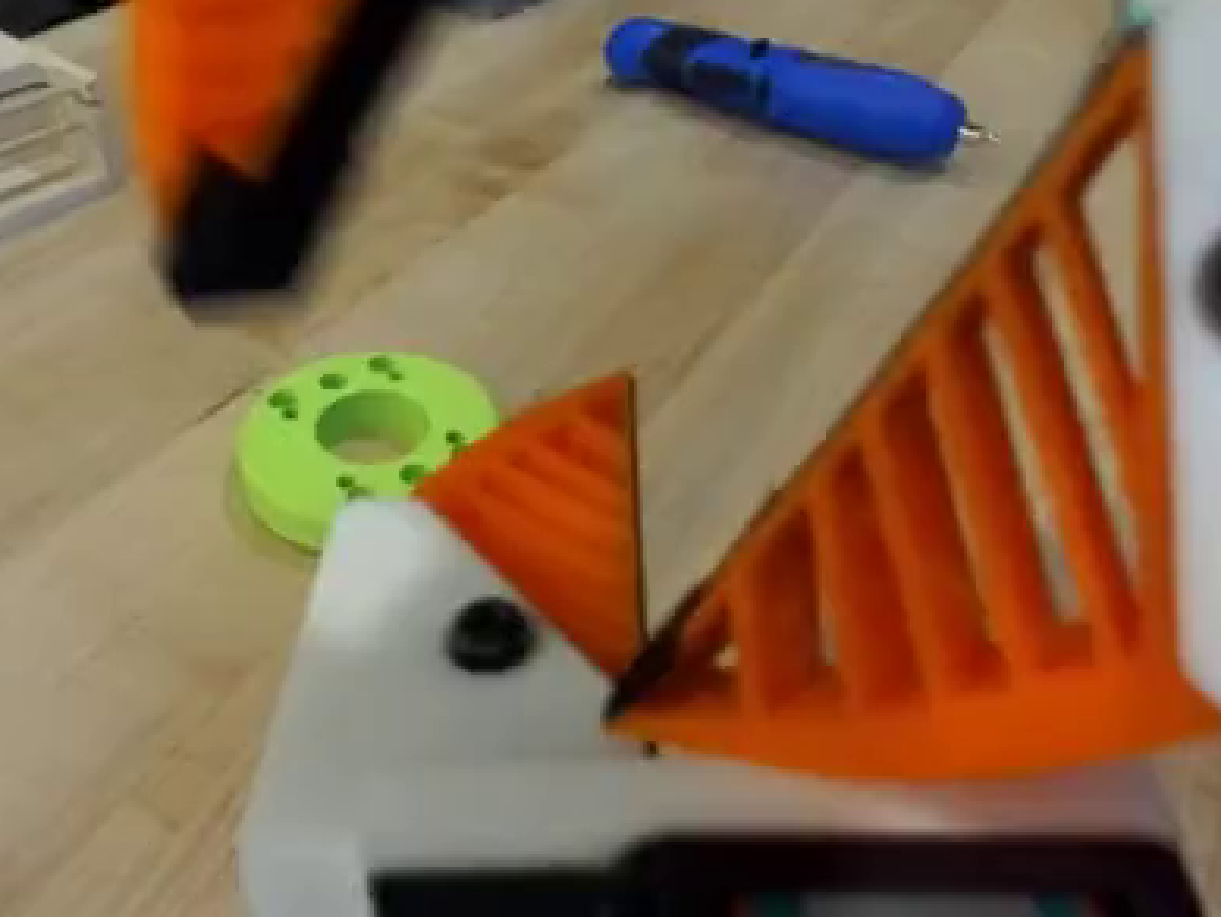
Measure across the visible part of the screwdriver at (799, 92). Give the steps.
True span ≈ 4.1 cm
Edges: (789, 129), (810, 54)
Span in the image = √((810 − 789)² + (129 − 54)²) = 78 px
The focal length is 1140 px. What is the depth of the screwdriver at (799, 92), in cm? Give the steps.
Distance from the camera = focal length × true span ÷ span in the image = 1140 × 4.1 ÷ 78 = 59.9 cm
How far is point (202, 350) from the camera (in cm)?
44.3
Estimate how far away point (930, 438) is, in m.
0.116
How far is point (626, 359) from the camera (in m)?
0.462
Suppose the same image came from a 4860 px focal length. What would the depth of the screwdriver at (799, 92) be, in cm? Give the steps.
Distance from the camera = focal length × true span ÷ span in the image = 4860 × 4.1 ÷ 78 = 255.5 cm
